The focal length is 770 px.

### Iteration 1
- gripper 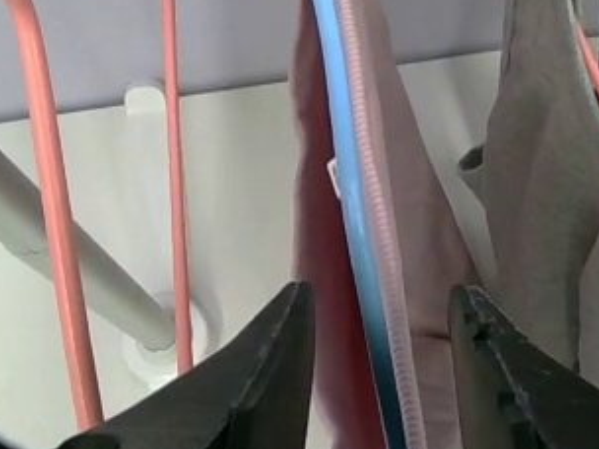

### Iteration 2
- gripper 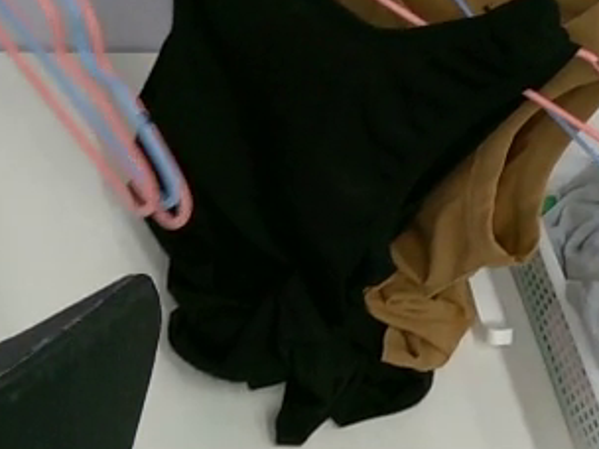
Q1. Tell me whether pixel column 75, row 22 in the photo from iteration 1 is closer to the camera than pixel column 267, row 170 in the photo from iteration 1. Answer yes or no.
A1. yes


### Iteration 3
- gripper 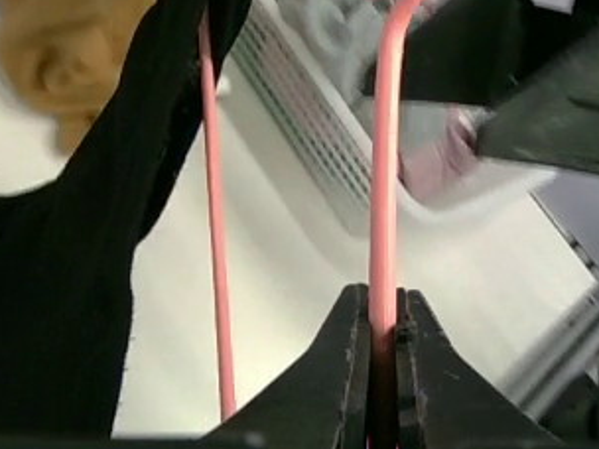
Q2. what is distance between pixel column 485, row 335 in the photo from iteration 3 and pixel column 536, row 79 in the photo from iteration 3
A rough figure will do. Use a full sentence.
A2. The real-world distance between pixel column 485, row 335 in the photo from iteration 3 and pixel column 536, row 79 in the photo from iteration 3 is approximately 491 mm.

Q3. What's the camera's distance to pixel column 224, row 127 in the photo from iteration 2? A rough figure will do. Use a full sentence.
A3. From the lens, pixel column 224, row 127 in the photo from iteration 2 is about 588 mm away.

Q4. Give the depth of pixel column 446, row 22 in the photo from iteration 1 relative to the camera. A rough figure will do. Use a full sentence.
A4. From the lens, pixel column 446, row 22 in the photo from iteration 1 is about 539 mm away.

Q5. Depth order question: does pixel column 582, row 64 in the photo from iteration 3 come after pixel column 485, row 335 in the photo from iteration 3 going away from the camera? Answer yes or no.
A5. no

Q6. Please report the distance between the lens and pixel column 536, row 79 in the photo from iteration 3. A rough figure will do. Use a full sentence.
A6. The camera sees pixel column 536, row 79 in the photo from iteration 3 at a depth of 234 mm.

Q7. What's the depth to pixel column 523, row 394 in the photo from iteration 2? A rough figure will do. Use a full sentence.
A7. The distance from the camera to pixel column 523, row 394 in the photo from iteration 2 is 696 mm.

